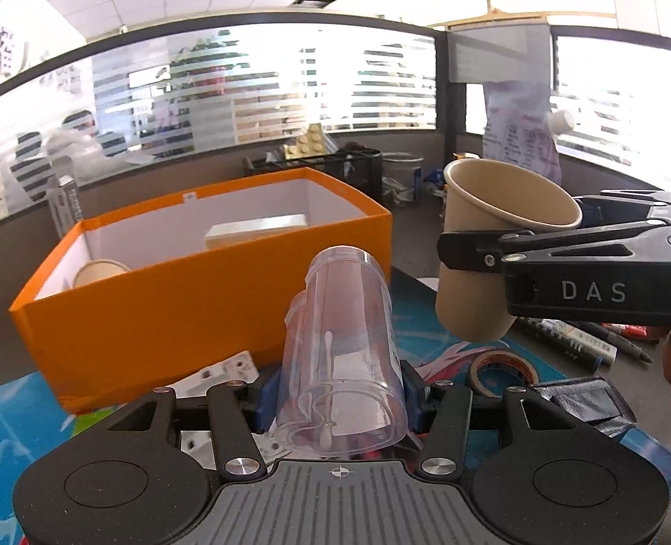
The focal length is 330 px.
Estimate the distance that separates the point at (149,272) and the point at (179,156). Give it in centimetres. Tell me briefly.
Just about 34.3 centimetres.

Is the point at (361,358) farther from the camera than the point at (373,228), or is it the other way around? Tell me briefly.
Looks like the point at (373,228).

Need depth of the point at (149,272) from the camera. Give it in centimetres. Tell me briefly.
About 17.6 centimetres from the camera.

need distance the point at (373,228) to the point at (489,333)
Give it in centimetres. Tell me briefly.
About 10.3 centimetres.

What's the distance from my viewpoint to the point at (489,333) in centimetres? Tell me briefly.
Estimated at 18.3 centimetres.

